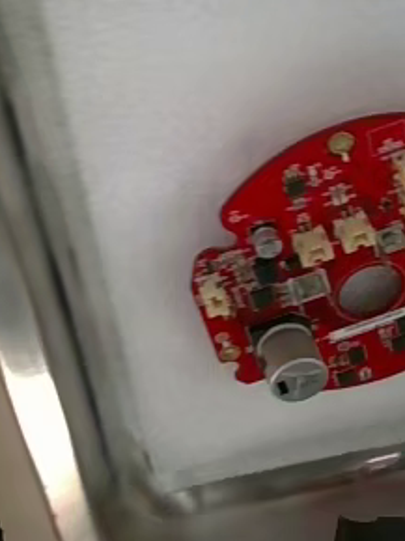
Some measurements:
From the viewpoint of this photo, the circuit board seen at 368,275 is 0.200 m away.
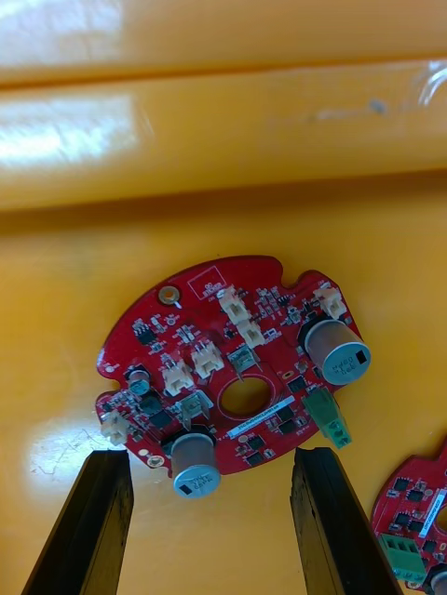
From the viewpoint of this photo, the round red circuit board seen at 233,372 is 0.124 m away.
